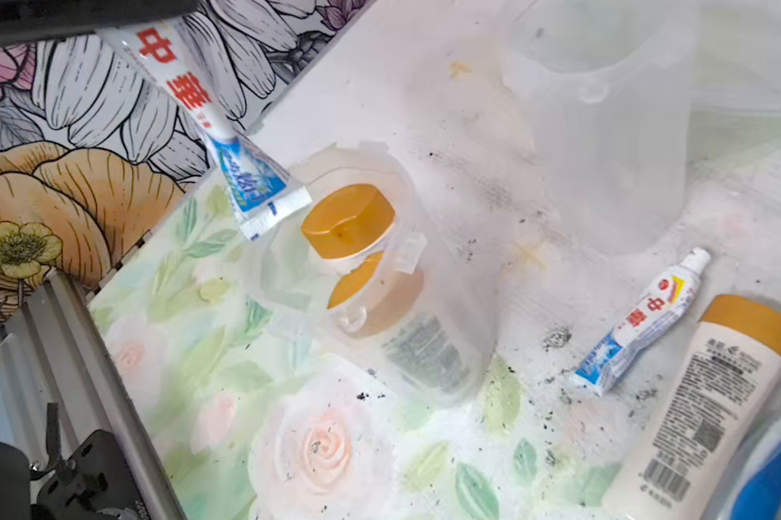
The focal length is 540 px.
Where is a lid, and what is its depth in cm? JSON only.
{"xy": [352, 217], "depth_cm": 24.0}
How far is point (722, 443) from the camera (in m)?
0.239
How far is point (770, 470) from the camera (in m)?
0.236
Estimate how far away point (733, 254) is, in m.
0.293
